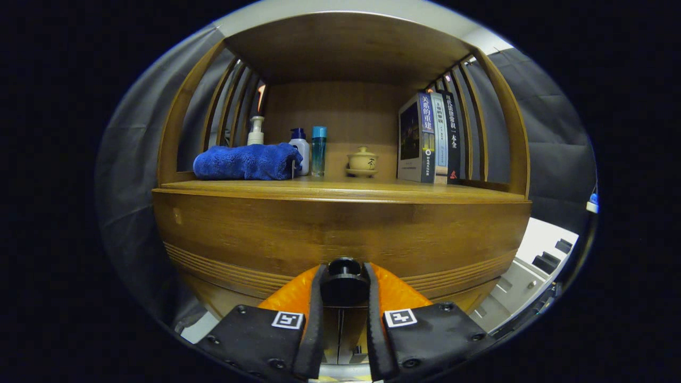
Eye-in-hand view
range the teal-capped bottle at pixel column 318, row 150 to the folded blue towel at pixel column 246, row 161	9.1 in
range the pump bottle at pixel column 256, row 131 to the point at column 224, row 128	4.5 in
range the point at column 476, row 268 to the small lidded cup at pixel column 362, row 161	14.0 in
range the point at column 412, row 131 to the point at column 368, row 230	13.7 in
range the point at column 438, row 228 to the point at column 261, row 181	8.8 in
